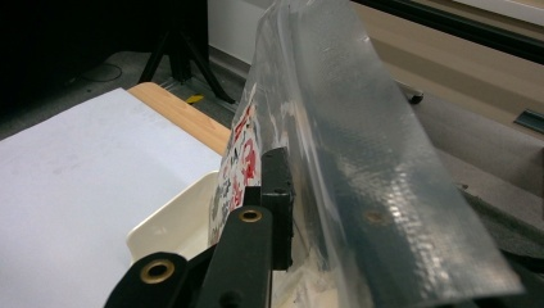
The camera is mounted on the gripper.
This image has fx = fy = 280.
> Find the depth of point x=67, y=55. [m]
1.319
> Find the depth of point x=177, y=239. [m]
0.328
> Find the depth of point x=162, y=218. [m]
0.287
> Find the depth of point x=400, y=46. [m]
1.151
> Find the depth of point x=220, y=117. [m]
1.488
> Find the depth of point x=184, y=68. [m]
1.607
